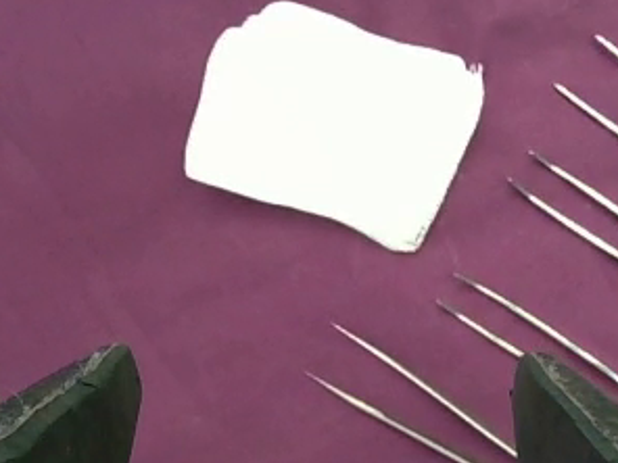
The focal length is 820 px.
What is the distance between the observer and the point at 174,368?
23.7 cm

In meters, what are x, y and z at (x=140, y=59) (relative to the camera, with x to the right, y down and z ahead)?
(-0.049, -0.050, 0.244)

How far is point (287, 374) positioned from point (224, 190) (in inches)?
2.17

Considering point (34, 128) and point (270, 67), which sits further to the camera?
point (34, 128)

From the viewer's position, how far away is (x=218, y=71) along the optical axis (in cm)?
22.9

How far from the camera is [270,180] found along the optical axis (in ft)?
0.735

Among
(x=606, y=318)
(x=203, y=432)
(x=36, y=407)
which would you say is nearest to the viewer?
(x=36, y=407)

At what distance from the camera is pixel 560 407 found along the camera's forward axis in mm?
112

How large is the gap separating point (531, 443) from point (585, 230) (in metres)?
0.099

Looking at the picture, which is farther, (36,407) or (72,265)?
(72,265)

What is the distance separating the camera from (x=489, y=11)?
0.738 feet

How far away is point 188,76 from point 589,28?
0.112 m

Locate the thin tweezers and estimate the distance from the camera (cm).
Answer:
(422, 439), 22.1 cm

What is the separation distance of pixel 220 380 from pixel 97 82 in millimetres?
95

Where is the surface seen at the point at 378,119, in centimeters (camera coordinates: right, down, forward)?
(1.9, -2.9, 22.0)

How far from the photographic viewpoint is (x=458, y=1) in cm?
22.7

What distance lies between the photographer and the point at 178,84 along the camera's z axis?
0.792ft

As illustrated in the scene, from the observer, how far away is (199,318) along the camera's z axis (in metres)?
0.237
